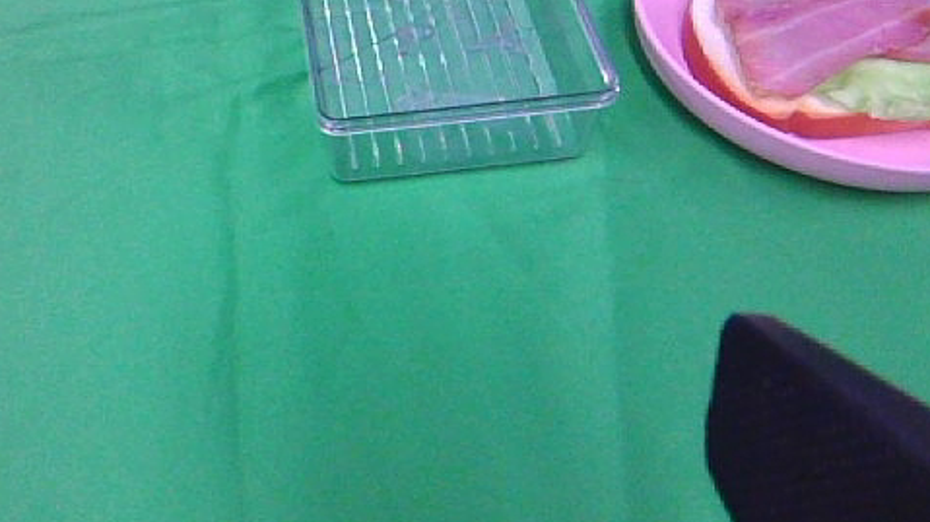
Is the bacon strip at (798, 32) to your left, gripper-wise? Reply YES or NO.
NO

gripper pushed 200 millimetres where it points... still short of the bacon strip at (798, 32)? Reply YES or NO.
YES

